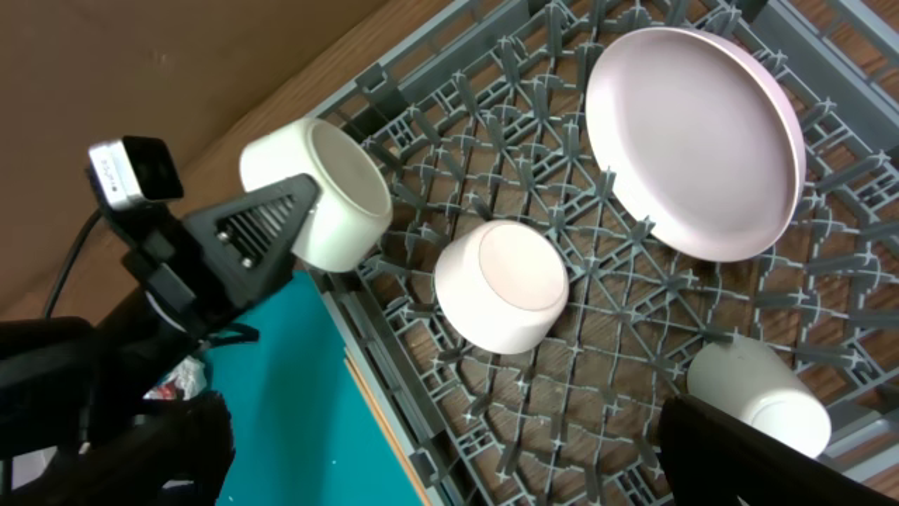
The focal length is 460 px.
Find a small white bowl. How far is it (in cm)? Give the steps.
Pixel: (500, 276)
Edge pixels: (451, 245), (551, 325)
Size in pixels = √((551 - 451)² + (325 - 245)²) = 128 px
Real size ≈ 10.6 cm
Distance = focal length × real size / size in pixels = 460 × 10.6 / 128 = 38.1 cm
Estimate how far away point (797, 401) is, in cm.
30.7
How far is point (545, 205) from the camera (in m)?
0.46
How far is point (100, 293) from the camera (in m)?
0.62
